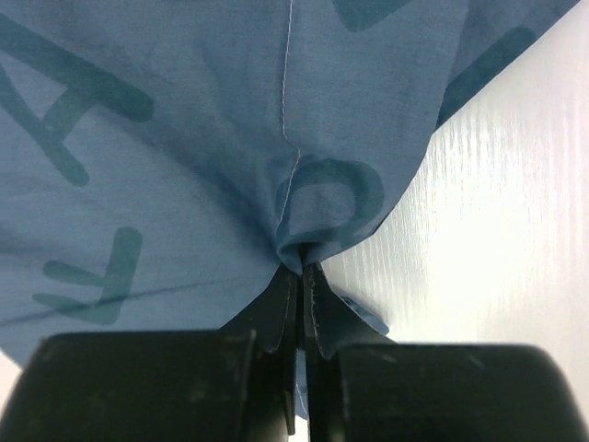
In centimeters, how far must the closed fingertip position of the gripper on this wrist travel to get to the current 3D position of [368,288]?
3.0

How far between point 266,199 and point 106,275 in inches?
3.36

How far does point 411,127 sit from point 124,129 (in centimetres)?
11.1

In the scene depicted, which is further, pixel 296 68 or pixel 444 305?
pixel 444 305

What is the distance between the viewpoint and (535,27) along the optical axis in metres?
0.116

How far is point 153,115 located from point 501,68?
0.419ft

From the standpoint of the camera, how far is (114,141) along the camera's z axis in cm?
14.4

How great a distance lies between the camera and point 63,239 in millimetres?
159

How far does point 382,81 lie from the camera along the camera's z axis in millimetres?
126

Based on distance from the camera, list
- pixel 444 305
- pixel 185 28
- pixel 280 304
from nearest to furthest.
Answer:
pixel 280 304
pixel 185 28
pixel 444 305

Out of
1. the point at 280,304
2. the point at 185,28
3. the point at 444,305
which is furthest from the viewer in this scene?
the point at 444,305

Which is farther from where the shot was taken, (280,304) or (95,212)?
(95,212)

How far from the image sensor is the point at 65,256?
163 mm

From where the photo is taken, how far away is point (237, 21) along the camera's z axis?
0.410 ft

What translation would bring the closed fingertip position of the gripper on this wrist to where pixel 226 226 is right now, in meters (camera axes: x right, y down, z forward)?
(-0.031, -0.017, 0.003)

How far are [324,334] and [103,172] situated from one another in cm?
12.2

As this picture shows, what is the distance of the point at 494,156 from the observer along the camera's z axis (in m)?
0.132

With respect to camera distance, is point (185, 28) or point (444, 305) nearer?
point (185, 28)

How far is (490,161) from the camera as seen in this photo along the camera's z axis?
0.133 meters

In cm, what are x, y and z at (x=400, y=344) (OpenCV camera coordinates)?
(0.9, 1.1, 3.3)

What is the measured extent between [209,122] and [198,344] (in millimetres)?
119

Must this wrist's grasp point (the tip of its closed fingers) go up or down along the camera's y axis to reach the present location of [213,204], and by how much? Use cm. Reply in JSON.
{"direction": "up", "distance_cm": 2.6}

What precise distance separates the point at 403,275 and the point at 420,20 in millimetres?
94

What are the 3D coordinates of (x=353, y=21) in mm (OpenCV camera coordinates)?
(19, -68, 121)

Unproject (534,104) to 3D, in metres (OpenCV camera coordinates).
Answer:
(0.083, -0.042, 0.126)

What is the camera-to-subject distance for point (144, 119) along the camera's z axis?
0.140 m

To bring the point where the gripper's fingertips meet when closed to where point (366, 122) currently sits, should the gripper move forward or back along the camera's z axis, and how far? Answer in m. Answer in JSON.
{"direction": "back", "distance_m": 0.018}
